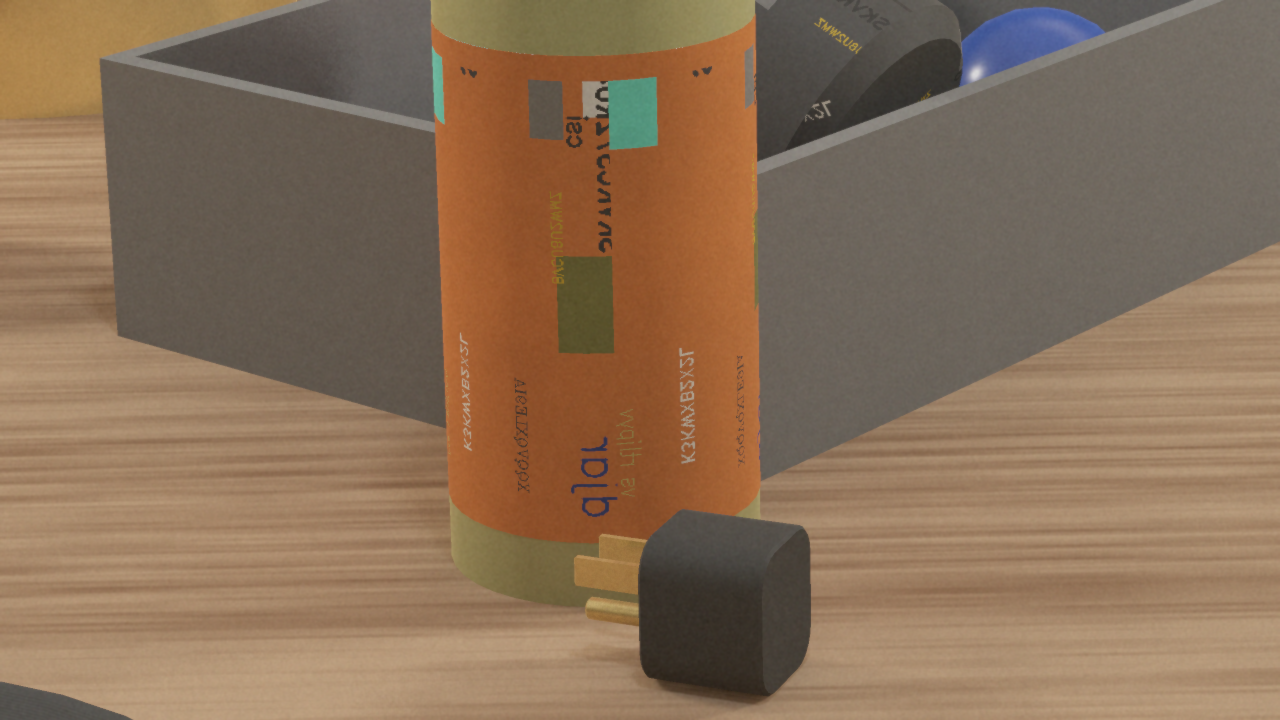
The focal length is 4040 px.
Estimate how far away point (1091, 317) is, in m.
1.046
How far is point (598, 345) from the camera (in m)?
0.858
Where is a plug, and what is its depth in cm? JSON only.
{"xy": [710, 598], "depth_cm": 82.2}
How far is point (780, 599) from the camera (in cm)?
82.8
